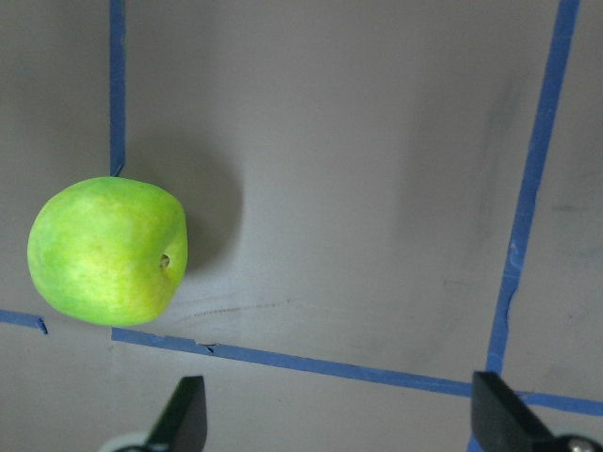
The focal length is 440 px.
**Question:** In this image, is the point at column 68, row 436 over 67 cm away from the camera?
A) No
B) Yes
**Answer:** A

**Question:** Less than 60 cm from the camera: is that where the point at column 320, row 363 is?
A) Yes
B) No
**Answer:** A

**Question:** Tell me how far into the scene the point at column 179, row 379 sits, measured from the camera.
A) 13.1 cm
B) 19.8 cm
C) 45.6 cm
D) 30.0 cm
**Answer:** D

**Question:** which of the point at column 9, row 408 and the point at column 211, row 123 does the camera see from farther away
A) the point at column 211, row 123
B) the point at column 9, row 408
**Answer:** B

**Question:** Give me the depth of the point at column 455, row 391.
A) 16.1 cm
B) 27.5 cm
**Answer:** B

